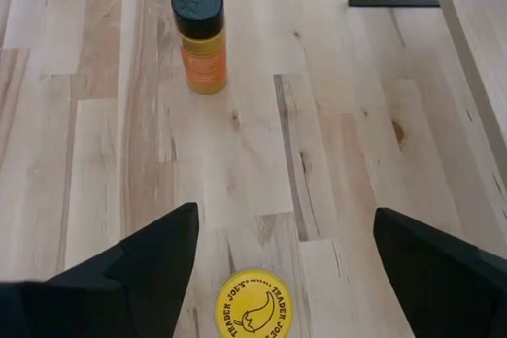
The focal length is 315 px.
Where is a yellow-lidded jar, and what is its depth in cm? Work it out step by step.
Pixel: (256, 306)
Edge pixels: (215, 303), (292, 303)
Span in pixels = 292 − 215 = 77 px
True span ≈ 4.8 cm
Depth = focal length × true span ÷ span in pixels = 315 × 4.8 ÷ 77 = 19.6 cm
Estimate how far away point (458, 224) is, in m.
0.334
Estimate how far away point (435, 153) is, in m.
0.361
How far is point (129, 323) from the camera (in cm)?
6.1
